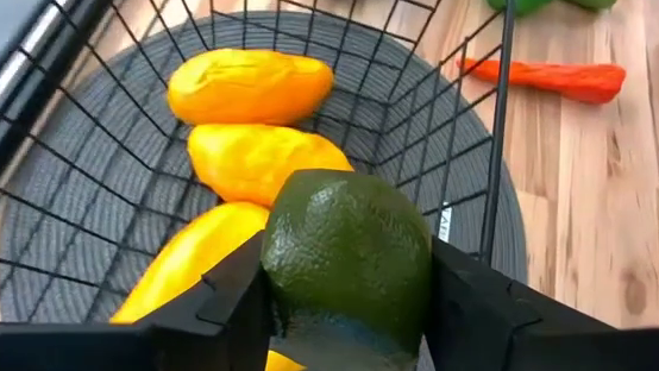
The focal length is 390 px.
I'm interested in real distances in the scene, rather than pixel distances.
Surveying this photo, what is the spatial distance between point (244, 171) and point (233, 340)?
0.563 ft

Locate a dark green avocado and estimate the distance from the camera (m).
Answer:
(346, 268), 0.080 m

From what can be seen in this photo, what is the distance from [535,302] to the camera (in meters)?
0.068

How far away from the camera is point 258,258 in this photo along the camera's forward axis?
86 millimetres

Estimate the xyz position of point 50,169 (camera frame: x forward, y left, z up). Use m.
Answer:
(0.259, 0.195, 0.011)

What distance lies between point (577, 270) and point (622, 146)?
13.2 cm

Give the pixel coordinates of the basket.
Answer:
[501, 107]

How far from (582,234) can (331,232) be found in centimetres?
30.7

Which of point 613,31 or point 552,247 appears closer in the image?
point 552,247

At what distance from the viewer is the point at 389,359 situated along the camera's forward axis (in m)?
0.086

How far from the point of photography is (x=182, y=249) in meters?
0.200

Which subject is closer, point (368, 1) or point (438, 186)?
point (438, 186)

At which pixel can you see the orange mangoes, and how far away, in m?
[250,85], 0.252 m

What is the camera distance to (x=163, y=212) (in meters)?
0.261

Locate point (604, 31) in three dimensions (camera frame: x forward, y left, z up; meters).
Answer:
(0.398, -0.280, 0.157)

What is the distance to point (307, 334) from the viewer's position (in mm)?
85

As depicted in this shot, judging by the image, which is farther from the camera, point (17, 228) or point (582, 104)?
point (582, 104)

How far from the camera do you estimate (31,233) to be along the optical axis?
9.53 inches

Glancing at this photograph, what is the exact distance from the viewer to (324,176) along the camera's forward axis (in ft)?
0.300

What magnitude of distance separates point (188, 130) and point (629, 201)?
364mm
